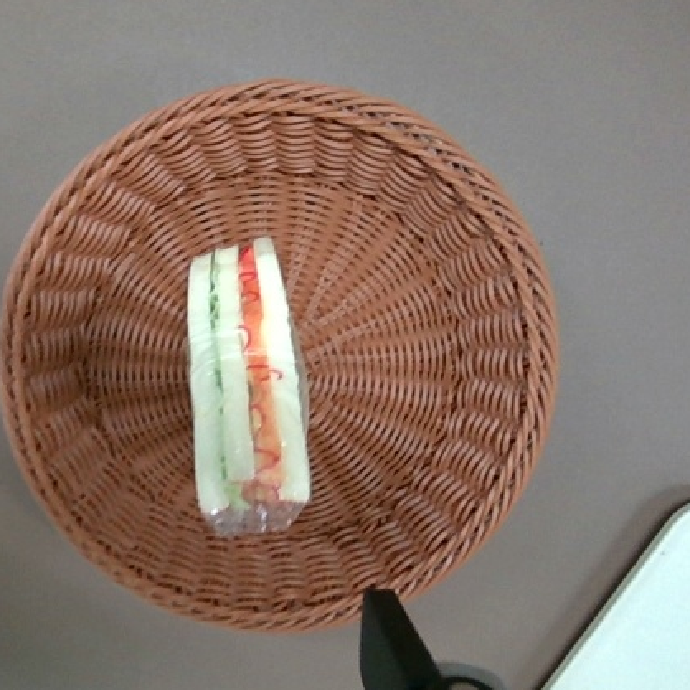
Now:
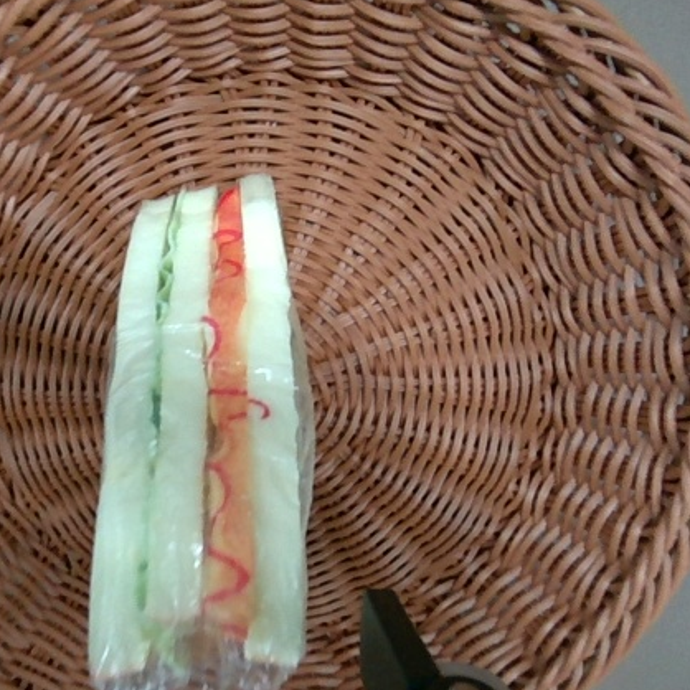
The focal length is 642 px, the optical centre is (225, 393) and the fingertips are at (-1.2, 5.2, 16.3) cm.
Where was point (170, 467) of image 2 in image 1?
[231, 409]
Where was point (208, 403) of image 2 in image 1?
[247, 373]
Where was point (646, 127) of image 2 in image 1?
[482, 202]
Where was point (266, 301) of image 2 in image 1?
[275, 314]
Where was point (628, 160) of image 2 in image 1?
[476, 219]
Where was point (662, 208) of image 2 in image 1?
[498, 245]
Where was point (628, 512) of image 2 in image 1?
[504, 426]
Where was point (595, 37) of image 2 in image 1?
[451, 154]
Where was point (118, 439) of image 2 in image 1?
[199, 397]
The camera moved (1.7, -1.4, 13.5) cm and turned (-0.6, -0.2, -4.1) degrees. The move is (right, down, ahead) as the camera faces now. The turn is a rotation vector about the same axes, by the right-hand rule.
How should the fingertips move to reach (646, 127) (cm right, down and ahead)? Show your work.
Match in image 1: (482, 202)
Lens distortion: small
Without the rotation = (482, 202) rotated by (0.6, 0.2, 4.1) degrees = (499, 213)
Shift in x = 499 - 646 = -147 px
Pixels from centre = 499 - 225 = 274 px
Depth = (focal length · move right - pixels from centre · move ahead) / shift = (642 · 1.7 - 274 · 13.5) / (-147) = (1091.4 - 3699) / (-147) = -2607.6 / (-147) = 17.7 cm
Right of the camera = (x - centre x) · depth / focal length = (646 - 225) · 17.7 / 642 = 11.6 cm
Down from the camera = (y - centre y) · depth / focal length = (127 - 393) · 17.7 / 642 = -7.3 cm
Offset = (right, down, depth) - fingertips = (11.6, -7.3, 17.7) - (-1.2, 5.2, 16.3) = (12.8, -12.5, 1.4) cm
Between the fingers? no
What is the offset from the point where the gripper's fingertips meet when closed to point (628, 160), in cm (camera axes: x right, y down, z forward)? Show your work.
Match in image 1: (476, 219)
Lens distortion: small
Without the rotation = (476, 219) rotated by (0.6, 0.2, 4.1) degrees = (491, 230)
Shift in x = 491 - 628 = -137 px
Pixels from centre = 491 - 225 = 266 px
Depth = (focal length · move right - pixels from centre · move ahead) / shift = (642 · 1.7 - 266 · 13.5) / (-137) = (1091.4 - 3591) / (-137) = -2499.6 / (-137) = 18.2 cm
Right of the camera = (x - centre x) · depth / focal length = (628 - 225) · 18.2 / 642 = 11.4 cm
Down from the camera = (y - centre y) · depth / focal length = (160 - 393) · 18.2 / 642 = -6.6 cm
Offset = (right, down, depth) - fingertips = (11.4, -6.6, 18.2) - (-1.2, 5.2, 16.3) = (12.6, -11.8, 1.9) cm
Between the fingers? no
